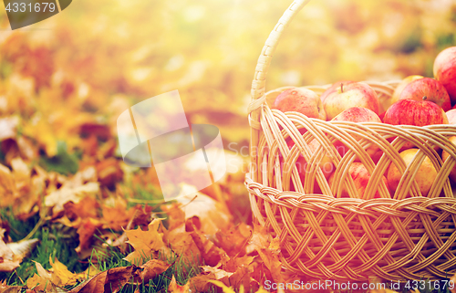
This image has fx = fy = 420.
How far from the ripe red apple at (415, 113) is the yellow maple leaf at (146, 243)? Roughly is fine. The distance of the yellow maple leaf at (146, 243) from the ripe red apple at (415, 113) is about 34 cm.
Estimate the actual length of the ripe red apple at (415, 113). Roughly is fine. The longest measurement of the ripe red apple at (415, 113) is around 7 cm.
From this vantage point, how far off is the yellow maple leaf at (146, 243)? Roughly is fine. The depth of the yellow maple leaf at (146, 243) is 49 cm.
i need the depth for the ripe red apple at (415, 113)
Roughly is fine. The distance from the camera to the ripe red apple at (415, 113) is 46 cm.
